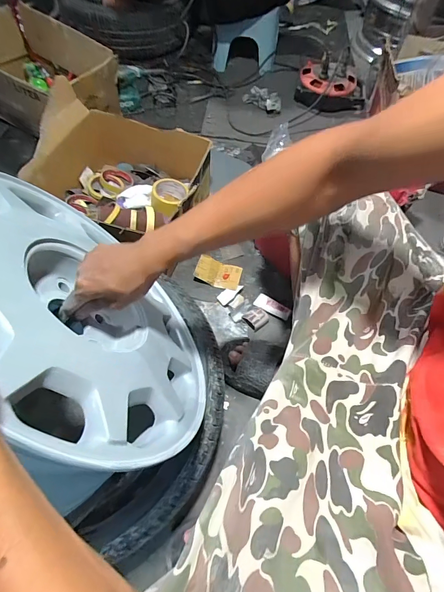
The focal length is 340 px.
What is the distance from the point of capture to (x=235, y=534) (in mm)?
246

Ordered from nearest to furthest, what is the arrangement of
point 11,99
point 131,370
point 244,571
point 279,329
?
point 244,571 < point 131,370 < point 279,329 < point 11,99

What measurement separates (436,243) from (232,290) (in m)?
0.60

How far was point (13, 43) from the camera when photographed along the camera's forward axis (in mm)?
1114

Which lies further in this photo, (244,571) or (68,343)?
(68,343)

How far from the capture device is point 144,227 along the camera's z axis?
2.745ft

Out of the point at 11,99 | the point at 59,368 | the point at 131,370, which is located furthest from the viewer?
the point at 11,99

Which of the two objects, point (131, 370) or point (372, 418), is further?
point (131, 370)

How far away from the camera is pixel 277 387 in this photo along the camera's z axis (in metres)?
0.36

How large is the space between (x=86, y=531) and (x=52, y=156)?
75.4 centimetres

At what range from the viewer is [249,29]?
4.136 feet

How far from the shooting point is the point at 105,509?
1.500ft

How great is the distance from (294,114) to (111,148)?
0.69m

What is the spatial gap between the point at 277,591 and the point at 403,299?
336 mm

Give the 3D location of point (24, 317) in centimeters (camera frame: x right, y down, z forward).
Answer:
(-19.2, 2.1, 33.0)

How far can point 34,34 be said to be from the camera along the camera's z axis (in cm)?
104.6

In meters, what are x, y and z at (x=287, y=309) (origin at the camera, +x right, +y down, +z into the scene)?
(0.153, 0.031, 0.792)

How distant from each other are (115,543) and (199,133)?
3.791 ft

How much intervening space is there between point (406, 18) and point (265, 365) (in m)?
1.54

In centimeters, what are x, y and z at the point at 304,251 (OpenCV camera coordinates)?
(11.3, -6.1, 46.9)

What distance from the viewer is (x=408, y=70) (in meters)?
1.04

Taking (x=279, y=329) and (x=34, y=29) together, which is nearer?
(x=279, y=329)

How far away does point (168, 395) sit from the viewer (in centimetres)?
43.1
